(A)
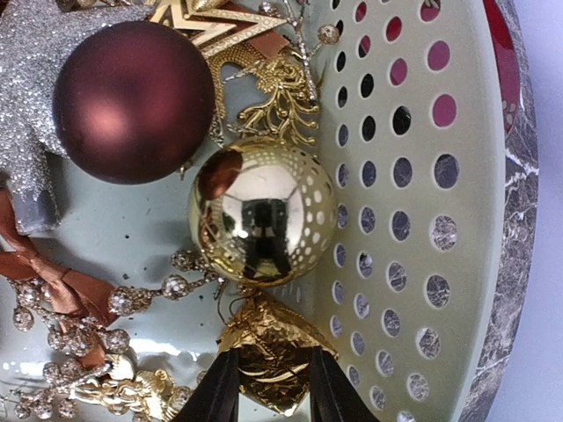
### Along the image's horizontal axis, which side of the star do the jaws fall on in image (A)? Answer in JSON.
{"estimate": "right"}

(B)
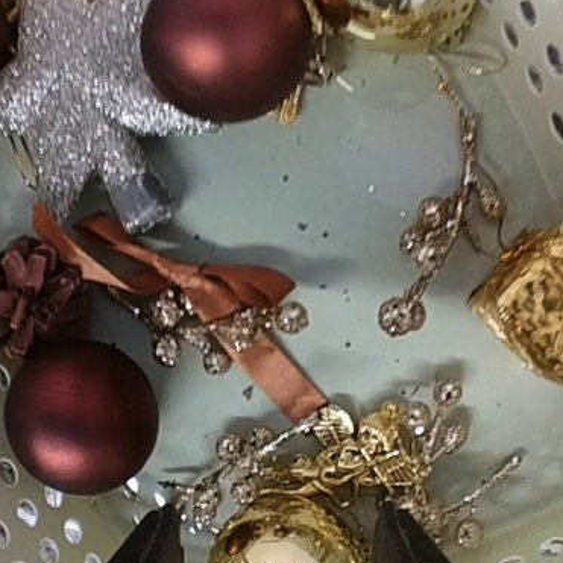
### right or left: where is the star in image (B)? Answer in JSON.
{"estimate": "left"}

